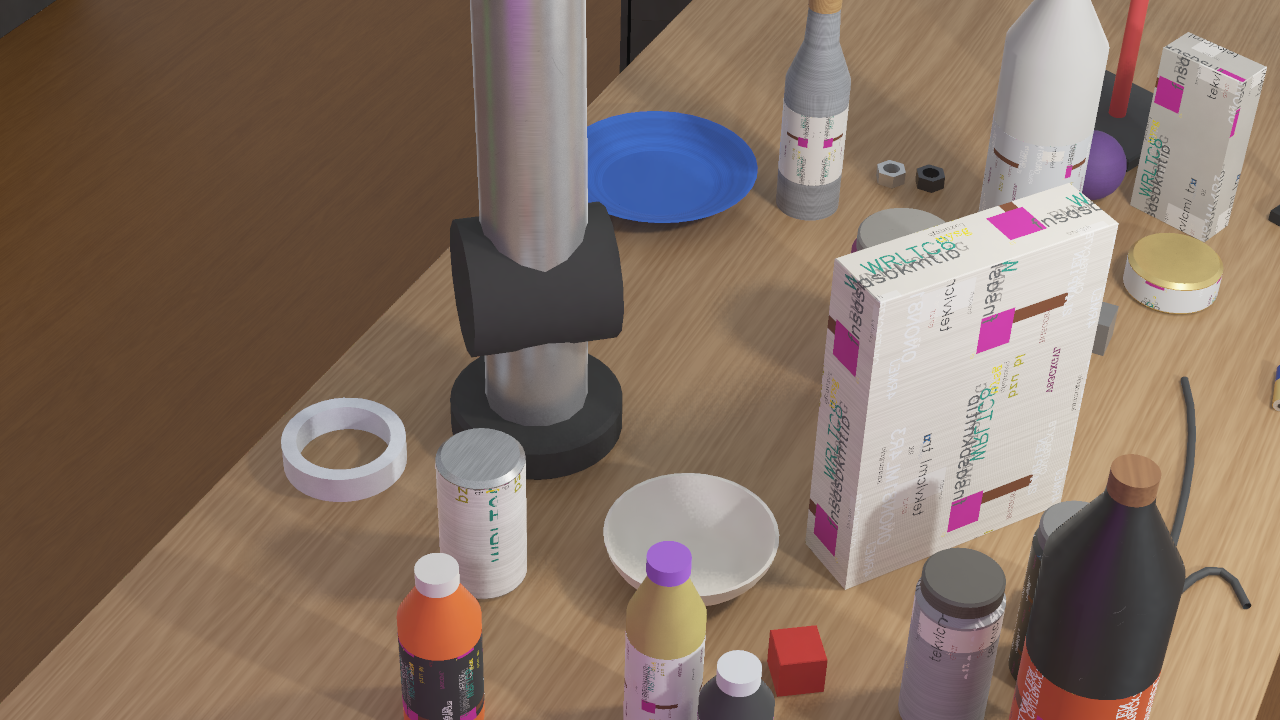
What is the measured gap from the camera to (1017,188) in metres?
1.846

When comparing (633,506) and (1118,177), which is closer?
(633,506)

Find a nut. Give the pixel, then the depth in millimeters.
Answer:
[930, 178], 2019 millimeters

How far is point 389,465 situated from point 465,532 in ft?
0.502

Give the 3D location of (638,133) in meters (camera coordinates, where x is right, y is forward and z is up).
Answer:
(-0.001, 2.068, 0.223)

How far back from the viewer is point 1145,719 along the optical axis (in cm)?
136.3

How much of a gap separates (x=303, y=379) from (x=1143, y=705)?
5.568 ft

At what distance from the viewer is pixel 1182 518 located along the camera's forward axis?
1.671 metres

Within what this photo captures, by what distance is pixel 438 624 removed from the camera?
1.415m

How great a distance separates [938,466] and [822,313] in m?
0.328

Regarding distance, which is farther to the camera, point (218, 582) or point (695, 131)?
point (695, 131)

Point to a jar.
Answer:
(953, 637)

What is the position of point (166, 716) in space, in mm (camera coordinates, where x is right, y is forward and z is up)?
(-338, 1497, -254)

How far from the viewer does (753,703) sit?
4.589ft

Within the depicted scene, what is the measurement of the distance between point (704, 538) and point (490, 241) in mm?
286

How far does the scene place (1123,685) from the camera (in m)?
1.318

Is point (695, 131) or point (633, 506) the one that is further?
point (695, 131)

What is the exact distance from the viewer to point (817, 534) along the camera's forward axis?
5.325 ft

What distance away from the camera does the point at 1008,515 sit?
166.1 cm
